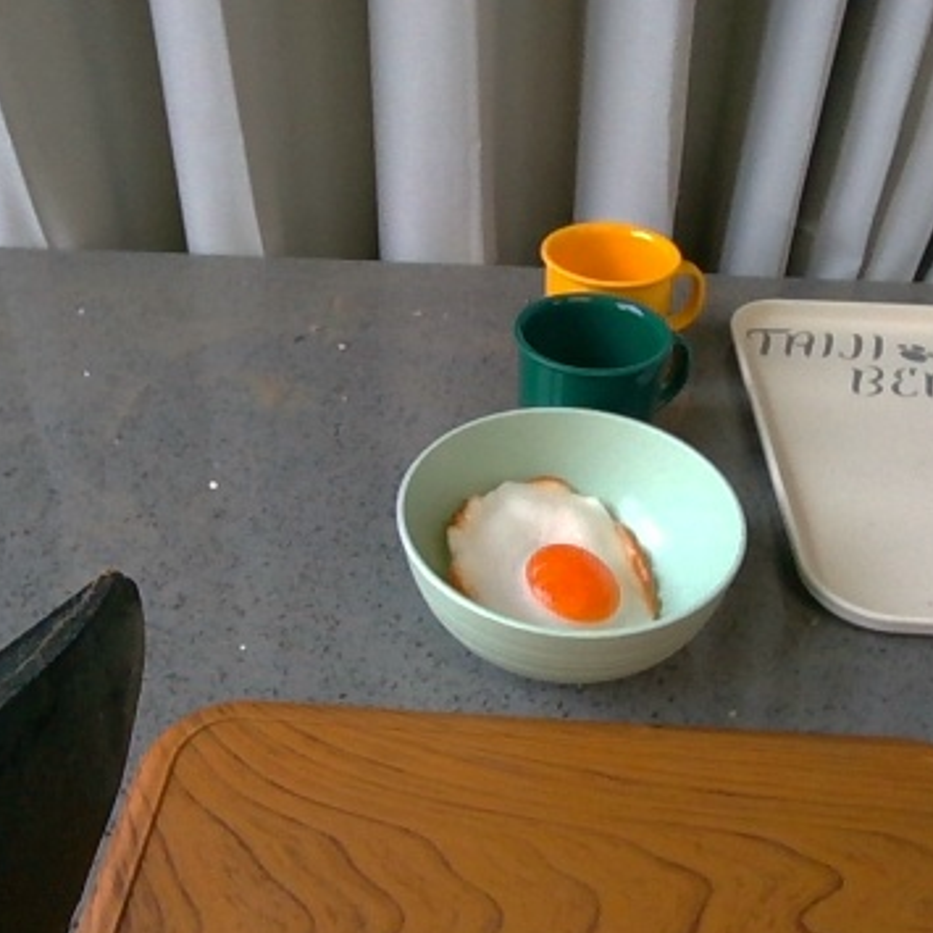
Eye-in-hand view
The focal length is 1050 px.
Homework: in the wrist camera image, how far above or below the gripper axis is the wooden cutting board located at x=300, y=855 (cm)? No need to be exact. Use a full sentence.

According to the wrist camera, the wooden cutting board located at x=300, y=855 sits relative to the claw's center line at 22 centimeters down.

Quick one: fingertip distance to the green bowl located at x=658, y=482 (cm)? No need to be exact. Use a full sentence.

The gap between the jaw tips and the green bowl is about 35 centimeters.

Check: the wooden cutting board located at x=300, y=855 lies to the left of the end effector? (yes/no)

Yes

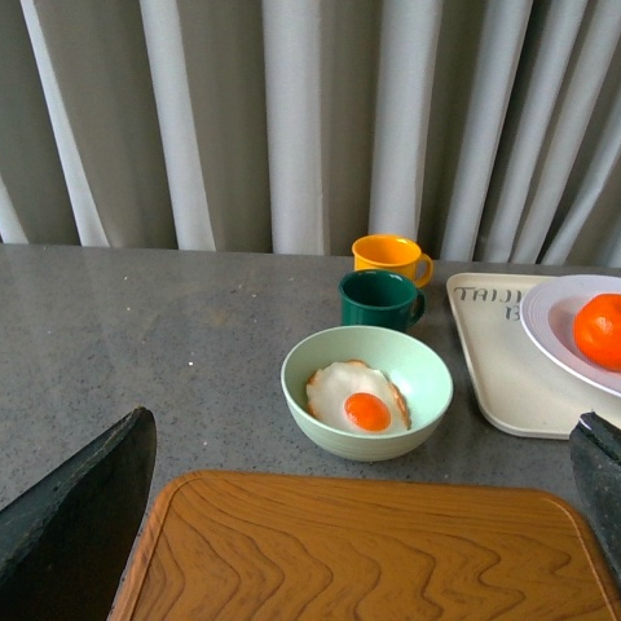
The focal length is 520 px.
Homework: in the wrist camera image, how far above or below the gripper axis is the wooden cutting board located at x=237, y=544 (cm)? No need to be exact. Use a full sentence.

According to the wrist camera, the wooden cutting board sits relative to the claw's center line at 22 centimeters down.

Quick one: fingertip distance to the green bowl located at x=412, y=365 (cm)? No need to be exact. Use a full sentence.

The gap between the jaw tips and the green bowl is about 35 centimeters.

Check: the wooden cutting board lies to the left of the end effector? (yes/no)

Yes

